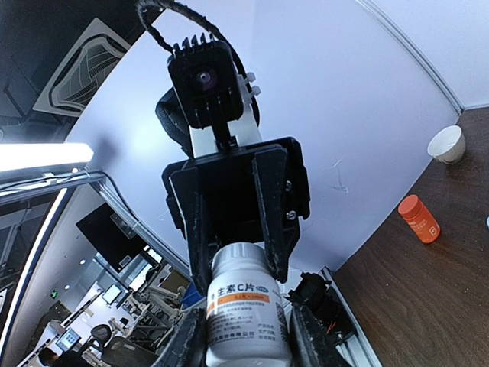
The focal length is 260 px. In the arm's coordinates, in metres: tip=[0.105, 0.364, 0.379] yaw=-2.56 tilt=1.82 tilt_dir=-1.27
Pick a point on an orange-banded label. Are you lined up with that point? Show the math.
Orange-banded label: pixel (234, 297)
Going straight down, the gripper lands at: (252, 320)
Offset right in the image ≈ 0.004 m
Offset up in the image ≈ -0.001 m
Image right, in the arm's axes = (cos(yaw), sin(yaw)) = (cos(-2.56), sin(-2.56)) = (-0.836, -0.549)
Image up, in the arm's axes = (-sin(yaw), cos(yaw)) = (0.549, -0.836)
Move = offset right × image right + offset up × image up = 0.004 × (-0.836, -0.549) + (-0.001) × (0.549, -0.836) = (-0.004, -0.001) m
Goal = tip + move = (0.105, 0.364) + (-0.004, -0.001) = (0.101, 0.363) m
Length of the move = √((-0.004)² + (-0.001)²) = 0.004 m
Lined up (within 0.02 m)? 0.004 < 0.02, so yes
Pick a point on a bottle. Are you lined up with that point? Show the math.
Bottle: pixel (247, 324)
Going straight down, the gripper lands at: (252, 320)
Offset right in the image ≈ 0.003 m
Offset up in the image ≈ -0.012 m
Image right, in the arm's axes = (cos(yaw), sin(yaw)) = (cos(-2.56), sin(-2.56)) = (-0.836, -0.549)
Image up, in the arm's axes = (-sin(yaw), cos(yaw)) = (0.549, -0.836)
Move = offset right × image right + offset up × image up = 0.003 × (-0.836, -0.549) + (-0.012) × (0.549, -0.836) = (-0.009, 0.008) m
Goal = tip + move = (0.105, 0.364) + (-0.009, 0.008) = (0.096, 0.372) m
Length of the move = √((-0.009)² + 0.008²) = 0.012 m
Lined up (within 0.02 m)? 0.012 < 0.02, so yes
